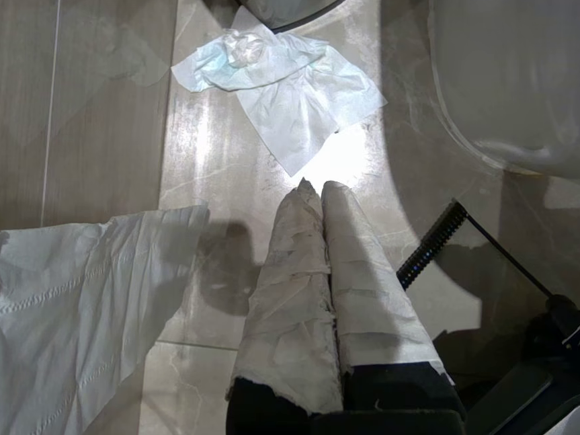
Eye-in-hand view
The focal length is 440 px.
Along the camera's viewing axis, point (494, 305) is 0.610 metres out.
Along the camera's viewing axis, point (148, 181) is 0.538 metres out.
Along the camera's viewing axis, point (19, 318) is 0.132 metres out.
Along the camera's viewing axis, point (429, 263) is 0.604 metres out.
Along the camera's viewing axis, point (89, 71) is 0.358 metres out.
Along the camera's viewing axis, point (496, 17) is 0.429 metres out.
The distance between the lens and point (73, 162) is 0.351 metres.
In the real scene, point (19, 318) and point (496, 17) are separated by 0.474 metres, point to point.
